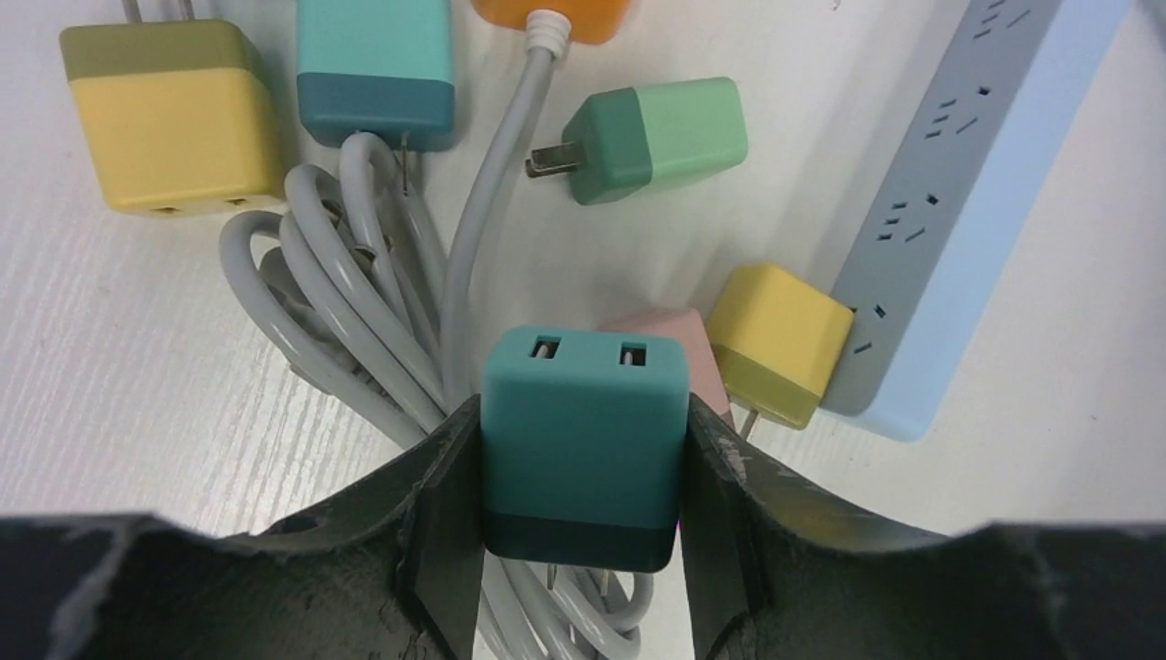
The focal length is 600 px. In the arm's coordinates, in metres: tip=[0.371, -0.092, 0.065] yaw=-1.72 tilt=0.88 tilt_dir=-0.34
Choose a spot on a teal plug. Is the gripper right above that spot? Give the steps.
Teal plug: at (585, 391)
Going straight down, the gripper lands at: (584, 406)
Gap right in the picture ≈ -0.008 m
Gap up in the picture ≈ 0.008 m
Picture right, in the arm's axes = (cos(yaw), sin(yaw)) = (cos(-1.72), sin(-1.72)) = (-0.149, -0.989)
Picture up, in the arm's axes = (-sin(yaw), cos(yaw)) = (0.989, -0.149)
Move = gap right * picture right + gap up * picture up = -0.008 * (-0.149, -0.989) + 0.008 * (0.989, -0.149) = (0.009, 0.007) m
Target = tip + move = (0.371, -0.092) + (0.009, 0.007) = (0.380, -0.085) m
Length of the move = sqrt(0.009^2 + 0.007^2) = 0.011 m
Lined up (within 0.02 m)? 0.011 < 0.02, so yes
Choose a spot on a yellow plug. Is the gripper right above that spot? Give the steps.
Yellow plug: at (778, 323)
Going straight down, the gripper lands at: (584, 406)
Gap right in the picture ≈ 0.069 m
Gap up in the picture ≈ 0.019 m
Picture right, in the arm's axes = (cos(yaw), sin(yaw)) = (cos(-1.72), sin(-1.72)) = (-0.149, -0.989)
Picture up, in the arm's axes = (-sin(yaw), cos(yaw)) = (0.989, -0.149)
Move = gap right * picture right + gap up * picture up = 0.069 * (-0.149, -0.989) + 0.019 * (0.989, -0.149) = (0.009, -0.071) m
Target = tip + move = (0.371, -0.092) + (0.009, -0.071) = (0.380, -0.163) m
Length of the move = sqrt(0.009^2 + (-0.071)^2) = 0.072 m
Lined up (within 0.02 m)? 0.072 >= 0.02, so no
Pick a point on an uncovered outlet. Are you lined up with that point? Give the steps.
Uncovered outlet: at (1030, 44)
Going straight down, the gripper lands at: (584, 406)
Gap right in the picture ≈ 0.153 m
Gap up in the picture ≈ 0.111 m
Picture right, in the arm's axes = (cos(yaw), sin(yaw)) = (cos(-1.72), sin(-1.72)) = (-0.149, -0.989)
Picture up, in the arm's axes = (-sin(yaw), cos(yaw)) = (0.989, -0.149)
Move = gap right * picture right + gap up * picture up = 0.153 * (-0.149, -0.989) + 0.111 * (0.989, -0.149) = (0.087, -0.168) m
Target = tip + move = (0.371, -0.092) + (0.087, -0.168) = (0.458, -0.260) m
Length of the move = sqrt(0.087^2 + (-0.168)^2) = 0.189 m
Lined up (within 0.02 m)? 0.189 >= 0.02, so no
